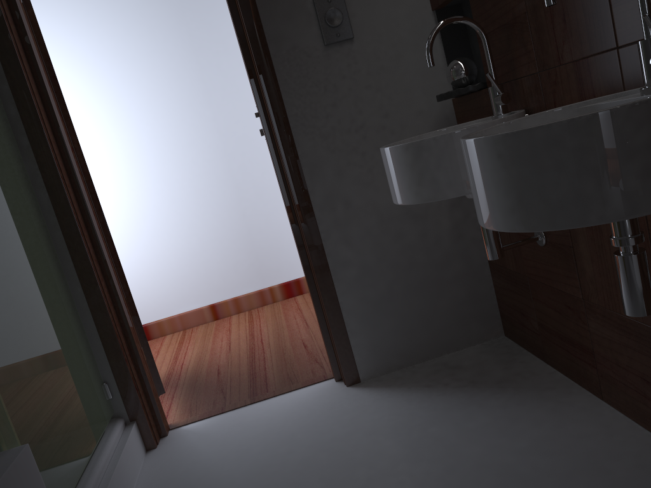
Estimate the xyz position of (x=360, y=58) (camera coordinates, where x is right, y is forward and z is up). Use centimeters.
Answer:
(12, 202, 66)

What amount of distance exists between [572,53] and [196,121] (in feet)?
8.51

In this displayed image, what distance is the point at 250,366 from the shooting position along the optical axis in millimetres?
2678

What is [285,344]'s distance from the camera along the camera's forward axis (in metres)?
2.84

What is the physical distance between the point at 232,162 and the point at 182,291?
0.89 metres

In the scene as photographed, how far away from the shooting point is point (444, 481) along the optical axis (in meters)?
1.48

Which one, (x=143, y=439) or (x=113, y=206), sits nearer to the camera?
(x=143, y=439)

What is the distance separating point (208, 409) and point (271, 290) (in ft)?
4.65

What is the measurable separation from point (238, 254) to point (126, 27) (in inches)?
59.8

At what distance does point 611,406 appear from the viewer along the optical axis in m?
1.59

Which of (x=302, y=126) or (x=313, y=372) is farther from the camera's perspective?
(x=313, y=372)

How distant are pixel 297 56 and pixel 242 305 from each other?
6.68 feet

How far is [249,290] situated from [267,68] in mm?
1961

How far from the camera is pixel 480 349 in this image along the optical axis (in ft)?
7.21

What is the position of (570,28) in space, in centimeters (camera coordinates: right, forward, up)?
(56, 129, 49)

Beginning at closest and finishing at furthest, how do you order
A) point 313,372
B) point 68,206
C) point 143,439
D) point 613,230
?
point 613,230 → point 68,206 → point 143,439 → point 313,372

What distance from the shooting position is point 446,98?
187 cm

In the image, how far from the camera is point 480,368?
6.70ft

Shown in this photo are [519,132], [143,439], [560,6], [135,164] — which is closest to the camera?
[519,132]

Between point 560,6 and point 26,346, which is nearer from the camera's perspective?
point 560,6

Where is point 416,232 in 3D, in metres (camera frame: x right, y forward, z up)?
(0.35, 2.14, 0.04)

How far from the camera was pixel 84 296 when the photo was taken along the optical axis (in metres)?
2.00

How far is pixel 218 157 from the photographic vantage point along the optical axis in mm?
3539
